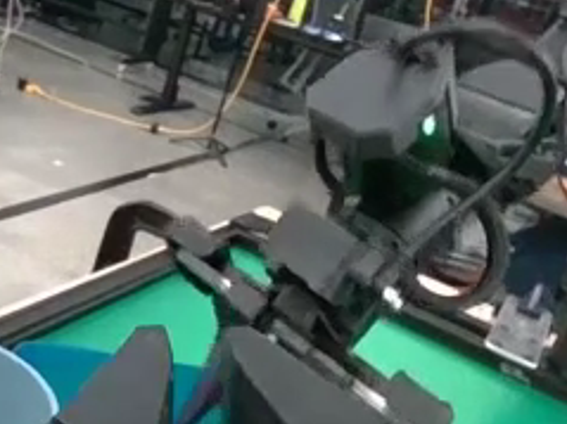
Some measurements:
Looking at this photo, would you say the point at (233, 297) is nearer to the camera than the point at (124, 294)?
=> Yep
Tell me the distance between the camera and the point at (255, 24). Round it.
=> 391 centimeters
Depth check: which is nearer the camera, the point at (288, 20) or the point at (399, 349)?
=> The point at (399, 349)
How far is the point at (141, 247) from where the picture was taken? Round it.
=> 78 centimeters
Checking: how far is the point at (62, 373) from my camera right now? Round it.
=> 45 centimeters
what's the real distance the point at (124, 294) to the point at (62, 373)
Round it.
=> 22 centimeters
